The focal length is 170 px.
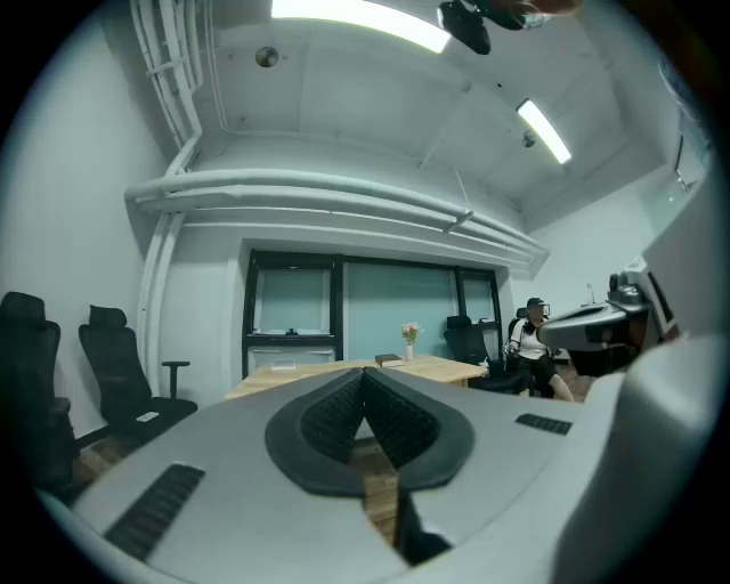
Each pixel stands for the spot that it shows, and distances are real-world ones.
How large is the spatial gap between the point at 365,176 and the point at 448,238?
4.007 feet

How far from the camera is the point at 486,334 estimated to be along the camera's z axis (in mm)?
2259

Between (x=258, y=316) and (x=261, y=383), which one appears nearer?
(x=261, y=383)

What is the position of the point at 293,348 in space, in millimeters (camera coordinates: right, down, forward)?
(-683, 577, 1561)

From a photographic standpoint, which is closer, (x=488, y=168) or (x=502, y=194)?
(x=488, y=168)

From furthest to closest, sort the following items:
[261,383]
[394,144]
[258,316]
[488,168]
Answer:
1. [488,168]
2. [394,144]
3. [258,316]
4. [261,383]

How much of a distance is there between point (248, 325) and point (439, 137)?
2835 millimetres

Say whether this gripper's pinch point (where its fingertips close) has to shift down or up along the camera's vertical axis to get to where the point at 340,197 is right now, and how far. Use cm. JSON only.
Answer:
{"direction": "up", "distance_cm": 77.4}

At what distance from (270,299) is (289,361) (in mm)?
737

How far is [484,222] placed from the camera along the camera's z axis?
151.6cm

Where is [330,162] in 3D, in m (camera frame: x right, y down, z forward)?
(-0.368, -1.390, 1.618)

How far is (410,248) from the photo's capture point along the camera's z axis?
1.772 metres

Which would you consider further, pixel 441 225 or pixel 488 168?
pixel 488 168

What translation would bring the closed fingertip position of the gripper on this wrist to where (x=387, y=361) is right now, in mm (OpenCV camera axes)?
(160, 462, 1067)

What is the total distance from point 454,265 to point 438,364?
1.630 meters

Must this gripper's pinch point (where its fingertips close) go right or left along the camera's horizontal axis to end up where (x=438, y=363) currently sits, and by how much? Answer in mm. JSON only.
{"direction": "right", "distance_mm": 531}

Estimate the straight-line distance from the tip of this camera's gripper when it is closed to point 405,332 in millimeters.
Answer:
1306

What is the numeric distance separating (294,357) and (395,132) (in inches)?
105.74

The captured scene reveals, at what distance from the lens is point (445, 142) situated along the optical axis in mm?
1632

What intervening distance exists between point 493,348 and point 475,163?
110.45 inches

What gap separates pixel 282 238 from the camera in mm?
1409

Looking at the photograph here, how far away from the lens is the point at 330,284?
70.44 inches

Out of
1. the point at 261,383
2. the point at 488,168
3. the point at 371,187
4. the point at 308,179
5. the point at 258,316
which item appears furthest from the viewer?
the point at 488,168

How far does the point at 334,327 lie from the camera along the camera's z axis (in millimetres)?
1644

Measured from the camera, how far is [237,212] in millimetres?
1261

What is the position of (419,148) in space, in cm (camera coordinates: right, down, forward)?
(69.7, -177.5, 176.1)

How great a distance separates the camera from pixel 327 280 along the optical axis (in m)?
1.807
